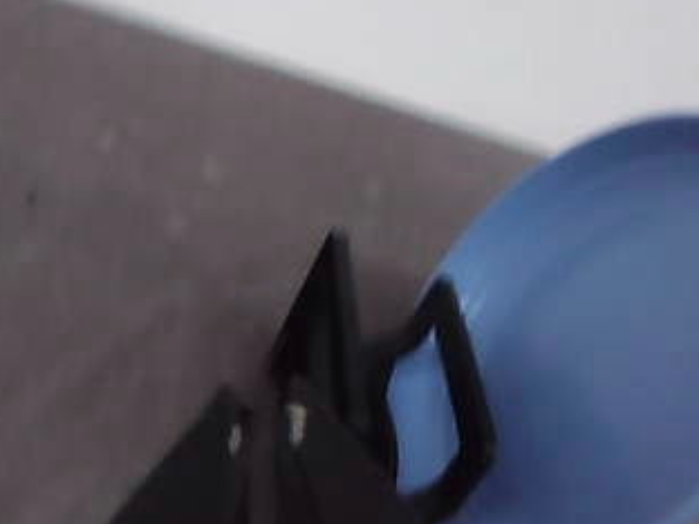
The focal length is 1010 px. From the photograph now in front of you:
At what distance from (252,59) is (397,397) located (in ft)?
1.305

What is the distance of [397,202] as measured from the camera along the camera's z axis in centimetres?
71.2

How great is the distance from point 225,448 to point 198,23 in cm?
68.0

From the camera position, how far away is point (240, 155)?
2.205 ft

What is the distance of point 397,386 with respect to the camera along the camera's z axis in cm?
46.4

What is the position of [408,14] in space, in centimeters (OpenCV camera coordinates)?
(4.5, -18.5, 75.3)

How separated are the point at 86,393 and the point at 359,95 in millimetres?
436

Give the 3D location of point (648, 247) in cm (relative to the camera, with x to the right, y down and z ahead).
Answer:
(12.2, -0.7, 43.2)

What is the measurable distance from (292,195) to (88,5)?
23.5 centimetres

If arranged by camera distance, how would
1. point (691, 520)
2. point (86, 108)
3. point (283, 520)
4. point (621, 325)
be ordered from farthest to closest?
point (86, 108)
point (621, 325)
point (691, 520)
point (283, 520)

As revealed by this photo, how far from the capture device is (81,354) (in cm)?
44.6

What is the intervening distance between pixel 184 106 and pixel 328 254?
298mm

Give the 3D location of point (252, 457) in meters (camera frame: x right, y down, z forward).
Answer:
(-0.041, 0.082, 0.437)

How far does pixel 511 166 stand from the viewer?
846 mm

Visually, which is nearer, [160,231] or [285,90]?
[160,231]

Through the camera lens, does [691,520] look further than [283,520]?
Yes

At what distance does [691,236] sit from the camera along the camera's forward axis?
0.416 metres

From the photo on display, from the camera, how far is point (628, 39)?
2.518 ft

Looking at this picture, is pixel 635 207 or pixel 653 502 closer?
pixel 653 502

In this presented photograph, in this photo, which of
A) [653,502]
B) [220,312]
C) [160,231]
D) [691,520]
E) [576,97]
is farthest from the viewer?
[576,97]

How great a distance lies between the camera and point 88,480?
39.0cm

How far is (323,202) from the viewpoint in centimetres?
66.4

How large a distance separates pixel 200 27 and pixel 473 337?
0.385m
